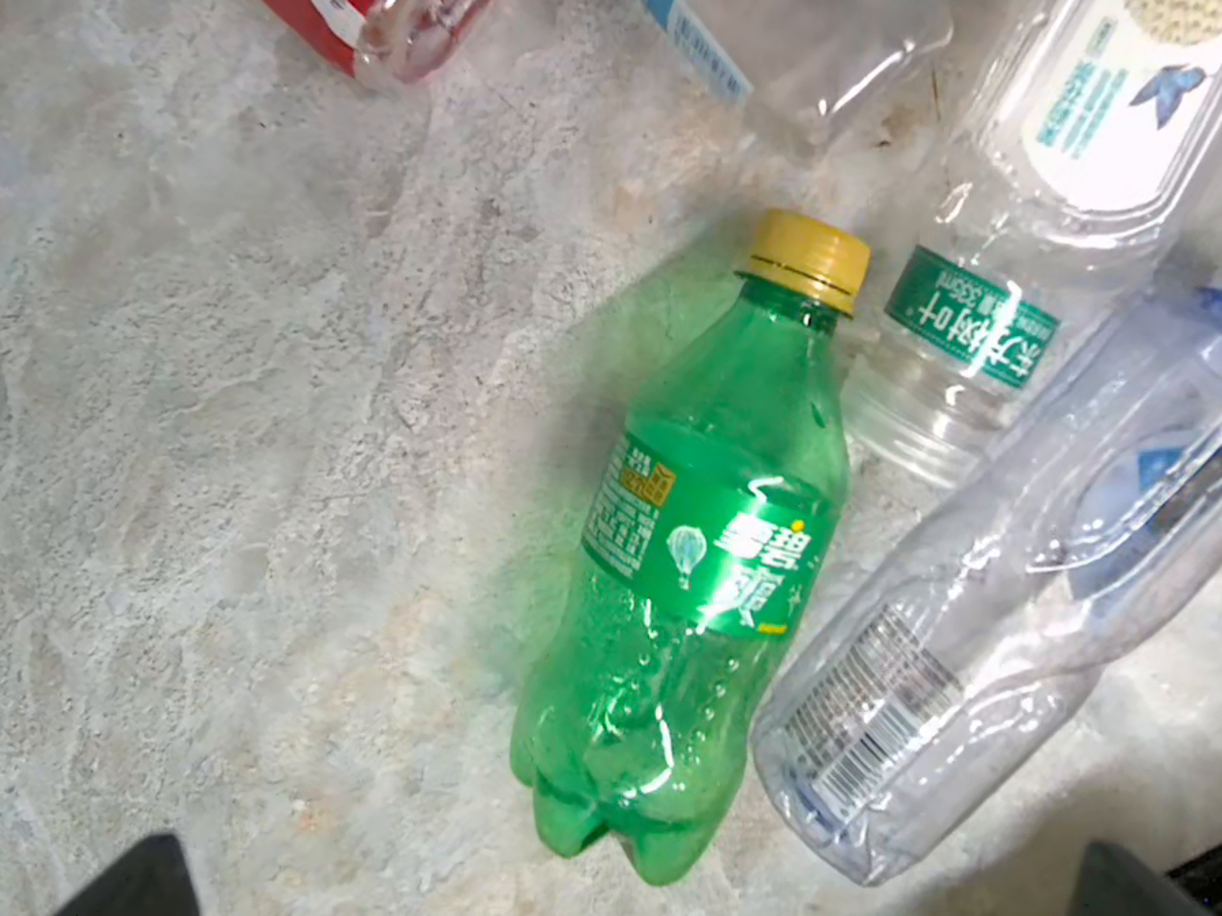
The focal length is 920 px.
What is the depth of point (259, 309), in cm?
28.1
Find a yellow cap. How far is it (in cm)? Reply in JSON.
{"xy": [806, 253], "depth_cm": 22.3}
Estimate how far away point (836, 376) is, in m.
0.236
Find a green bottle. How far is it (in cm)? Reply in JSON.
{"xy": [724, 486], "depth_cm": 21.2}
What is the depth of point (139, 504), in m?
0.289
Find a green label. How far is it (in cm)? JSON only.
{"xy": [969, 316], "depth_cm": 22.3}
